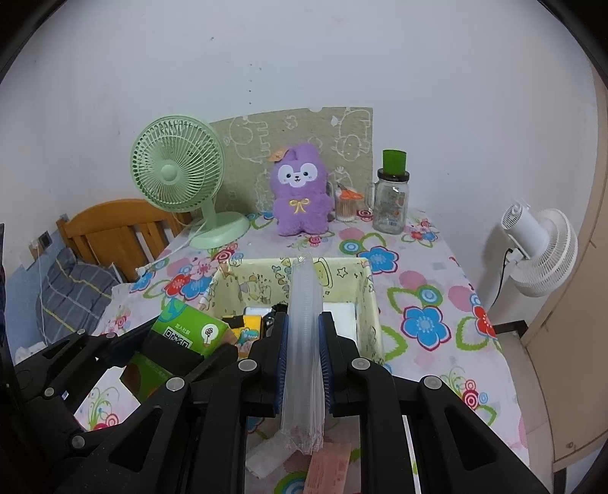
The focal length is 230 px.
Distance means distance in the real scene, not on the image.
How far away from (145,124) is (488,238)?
1.19 meters

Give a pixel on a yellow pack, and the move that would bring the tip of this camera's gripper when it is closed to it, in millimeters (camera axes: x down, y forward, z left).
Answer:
(251,327), offset (43, 135, 61)

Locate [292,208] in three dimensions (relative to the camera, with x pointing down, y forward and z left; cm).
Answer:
(-11.6, 51.3, 2.1)

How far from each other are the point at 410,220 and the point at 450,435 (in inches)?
23.37

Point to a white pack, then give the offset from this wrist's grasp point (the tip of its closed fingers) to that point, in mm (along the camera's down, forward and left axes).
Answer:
(344,315), offset (39, 177, -56)

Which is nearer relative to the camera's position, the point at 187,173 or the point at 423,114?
the point at 187,173

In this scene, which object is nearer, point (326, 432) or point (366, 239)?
point (326, 432)

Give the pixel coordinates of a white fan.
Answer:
(540, 251)

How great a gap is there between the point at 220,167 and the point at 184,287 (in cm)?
25.3

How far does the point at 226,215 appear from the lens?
2.055ft

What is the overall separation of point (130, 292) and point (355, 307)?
47.4 centimetres

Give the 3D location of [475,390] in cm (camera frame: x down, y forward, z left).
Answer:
(16.8, 20.3, -22.4)

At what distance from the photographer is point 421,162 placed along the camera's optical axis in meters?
0.53

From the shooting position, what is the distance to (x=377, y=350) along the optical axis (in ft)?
0.60

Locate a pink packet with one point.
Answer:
(327,467)

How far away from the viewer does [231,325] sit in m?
0.27

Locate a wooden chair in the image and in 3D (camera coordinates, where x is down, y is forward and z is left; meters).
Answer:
(114, 228), at (-0.128, 0.719, 0.761)

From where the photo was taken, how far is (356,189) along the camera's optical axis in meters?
0.60

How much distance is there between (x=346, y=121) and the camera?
0.50 metres

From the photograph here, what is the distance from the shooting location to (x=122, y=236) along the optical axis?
2.426 ft

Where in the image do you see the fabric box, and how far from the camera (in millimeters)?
(365, 300), 251 millimeters

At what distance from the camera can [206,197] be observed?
46.1 cm

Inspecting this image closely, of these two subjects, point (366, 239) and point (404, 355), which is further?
point (366, 239)
